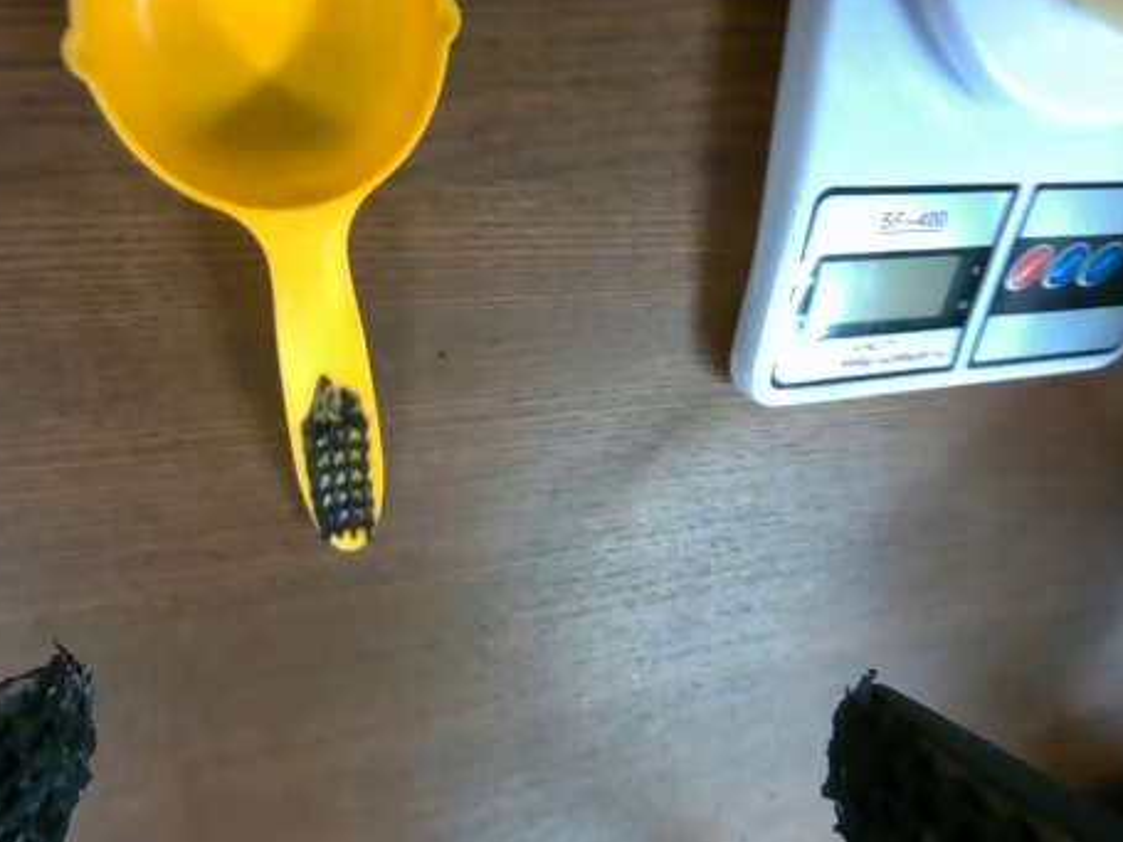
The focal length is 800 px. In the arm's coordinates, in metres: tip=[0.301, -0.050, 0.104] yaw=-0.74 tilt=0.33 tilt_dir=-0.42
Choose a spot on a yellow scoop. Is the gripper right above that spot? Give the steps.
Yellow scoop: at (267, 90)
Going straight down, the gripper lands at: (334, 433)
Error right in the picture ~ -0.009 m
Error up in the picture ~ 0.075 m
Picture right, in the arm's axes = (cos(yaw), sin(yaw)) = (cos(-0.74), sin(-0.74)) = (0.738, -0.674)
Picture up, in the arm's axes = (-sin(yaw), cos(yaw)) = (0.674, 0.738)
Move = error right * picture right + error up * picture up = -0.009 * (0.738, -0.674) + 0.075 * (0.674, 0.738) = (0.044, 0.061) m
New position = tip + move = (0.301, -0.050) + (0.044, 0.061) = (0.345, 0.011) m
Distance to move = sqrt(0.044**2 + 0.061**2) = 0.075 m
Lined up (within 0.02 m)? 0.075 >= 0.02, so no
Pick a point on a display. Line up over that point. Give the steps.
Display: at (872, 290)
Going straight down, the gripper lands at: (334, 433)
Error right in the picture ~ 0.148 m
Error up in the picture ~ 0.027 m
Picture right, in the arm's axes = (cos(yaw), sin(yaw)) = (cos(-0.74), sin(-0.74)) = (0.738, -0.674)
Picture up, in the arm's axes = (-sin(yaw), cos(yaw)) = (0.674, 0.738)
Move = error right * picture right + error up * picture up = 0.148 * (0.738, -0.674) + 0.027 * (0.674, 0.738) = (0.127, -0.080) m
New position = tip + move = (0.301, -0.050) + (0.127, -0.080) = (0.428, -0.130) m
Distance to move = sqrt(0.127**2 + (-0.080)**2) = 0.150 m
Already lined up (within 0.02 m)? 0.150 >= 0.02, so no
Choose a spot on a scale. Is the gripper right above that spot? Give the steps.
Scale: at (1003, 137)
Going straight down, the gripper lands at: (334, 433)
Error right in the picture ~ 0.178 m
Error up in the picture ~ 0.068 m
Picture right, in the arm's axes = (cos(yaw), sin(yaw)) = (cos(-0.74), sin(-0.74)) = (0.738, -0.674)
Picture up, in the arm's axes = (-sin(yaw), cos(yaw)) = (0.674, 0.738)
Move = error right * picture right + error up * picture up = 0.178 * (0.738, -0.674) + 0.068 * (0.674, 0.738) = (0.177, -0.070) m
New position = tip + move = (0.301, -0.050) + (0.177, -0.070) = (0.478, -0.120) m
Distance to move = sqrt(0.177**2 + (-0.070)**2) = 0.190 m
Lined up (within 0.02 m)? 0.190 >= 0.02, so no
